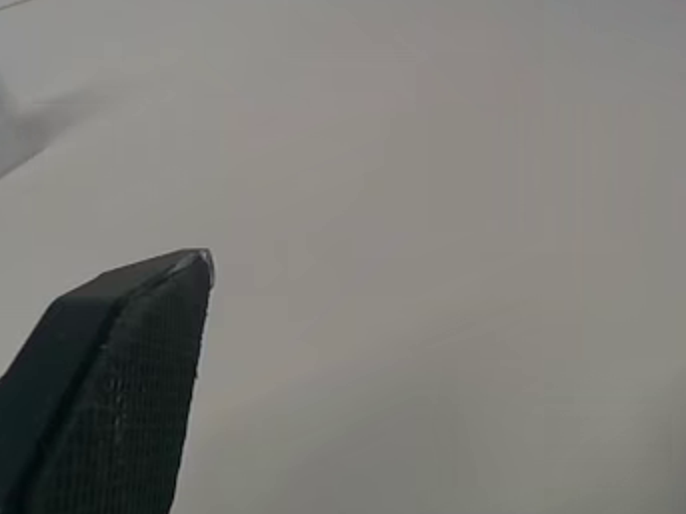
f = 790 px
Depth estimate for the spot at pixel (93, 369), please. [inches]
2.8 in.
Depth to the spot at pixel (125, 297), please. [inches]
3.2 in.
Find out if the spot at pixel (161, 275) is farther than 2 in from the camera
Yes.
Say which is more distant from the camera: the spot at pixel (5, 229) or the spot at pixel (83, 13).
The spot at pixel (83, 13).
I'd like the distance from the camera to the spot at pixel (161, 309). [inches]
3.4 in.
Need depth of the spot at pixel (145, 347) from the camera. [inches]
3.2 in.
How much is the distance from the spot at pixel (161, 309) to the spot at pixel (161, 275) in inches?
0.2 in.
